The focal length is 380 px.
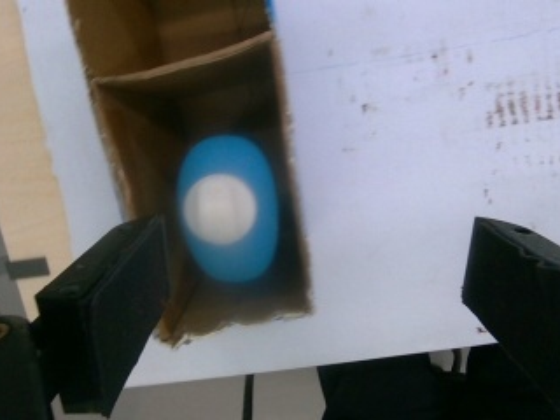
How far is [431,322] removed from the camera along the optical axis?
395 millimetres

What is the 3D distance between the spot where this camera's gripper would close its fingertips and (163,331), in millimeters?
148

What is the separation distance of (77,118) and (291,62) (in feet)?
0.688

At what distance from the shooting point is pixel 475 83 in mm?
348

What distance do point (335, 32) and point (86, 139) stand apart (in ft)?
0.835

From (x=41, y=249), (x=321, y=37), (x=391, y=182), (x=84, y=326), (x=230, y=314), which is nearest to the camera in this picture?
(x=84, y=326)

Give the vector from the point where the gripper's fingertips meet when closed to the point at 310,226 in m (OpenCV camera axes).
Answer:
(0.021, 0.009, 0.263)

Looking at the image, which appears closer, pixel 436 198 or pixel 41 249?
pixel 436 198

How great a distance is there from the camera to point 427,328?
396mm

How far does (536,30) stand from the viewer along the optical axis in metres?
0.339

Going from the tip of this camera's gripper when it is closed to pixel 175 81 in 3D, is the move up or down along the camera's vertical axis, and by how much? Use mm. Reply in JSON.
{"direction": "up", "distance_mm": 84}

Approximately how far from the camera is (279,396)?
1119mm

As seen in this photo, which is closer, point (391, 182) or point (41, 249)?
point (391, 182)

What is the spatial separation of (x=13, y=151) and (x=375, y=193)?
361 millimetres

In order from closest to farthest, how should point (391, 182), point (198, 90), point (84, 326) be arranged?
point (84, 326) → point (198, 90) → point (391, 182)

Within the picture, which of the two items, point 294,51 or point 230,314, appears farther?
point 294,51

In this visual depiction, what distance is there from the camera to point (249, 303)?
253 mm

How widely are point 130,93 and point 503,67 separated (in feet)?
1.056

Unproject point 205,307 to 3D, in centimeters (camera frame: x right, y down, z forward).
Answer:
(-5.0, 6.5, 25.4)

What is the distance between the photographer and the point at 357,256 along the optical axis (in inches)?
15.03

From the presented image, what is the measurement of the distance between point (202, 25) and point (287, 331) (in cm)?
30.8

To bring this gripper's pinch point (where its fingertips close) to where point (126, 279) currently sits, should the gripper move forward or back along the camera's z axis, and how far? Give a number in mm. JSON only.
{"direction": "back", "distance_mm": 36}

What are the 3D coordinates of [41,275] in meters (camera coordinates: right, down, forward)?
(-0.255, 0.070, 0.402)

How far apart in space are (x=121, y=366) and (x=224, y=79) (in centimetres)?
23.9

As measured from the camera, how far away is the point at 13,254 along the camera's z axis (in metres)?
0.399

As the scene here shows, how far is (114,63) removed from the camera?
0.225m

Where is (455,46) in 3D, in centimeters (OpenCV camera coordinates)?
(15.9, -14.8, 34.2)
